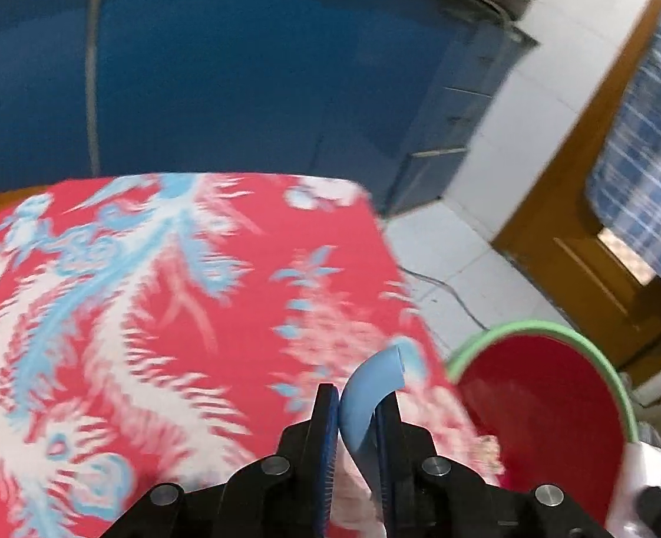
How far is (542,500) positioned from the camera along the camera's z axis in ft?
0.182

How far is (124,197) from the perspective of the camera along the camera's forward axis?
25.3cm

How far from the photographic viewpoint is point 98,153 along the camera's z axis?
43.8 cm

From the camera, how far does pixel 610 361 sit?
107.4cm

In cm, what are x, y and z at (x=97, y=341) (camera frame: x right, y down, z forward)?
(-13.5, 3.8, 17.5)

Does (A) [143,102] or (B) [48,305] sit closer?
(B) [48,305]

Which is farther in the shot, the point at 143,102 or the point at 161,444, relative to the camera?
the point at 143,102

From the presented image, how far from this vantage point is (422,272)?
3.735 feet

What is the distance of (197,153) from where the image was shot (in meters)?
0.572

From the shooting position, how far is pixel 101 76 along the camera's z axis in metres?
0.359

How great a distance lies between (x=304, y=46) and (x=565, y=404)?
25.73 inches

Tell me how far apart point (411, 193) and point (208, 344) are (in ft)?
3.730

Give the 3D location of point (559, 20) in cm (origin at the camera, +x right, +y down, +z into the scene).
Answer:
(73.2, -86.5, 82.7)

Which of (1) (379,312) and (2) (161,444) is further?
(1) (379,312)

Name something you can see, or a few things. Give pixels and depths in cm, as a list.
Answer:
- small bent blue scrap (368, 399): 10.4 cm
- red tub (545, 416): 35.4 cm

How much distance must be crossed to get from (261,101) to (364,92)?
10.05 inches

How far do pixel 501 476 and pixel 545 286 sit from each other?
1050 mm

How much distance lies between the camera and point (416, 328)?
242 millimetres
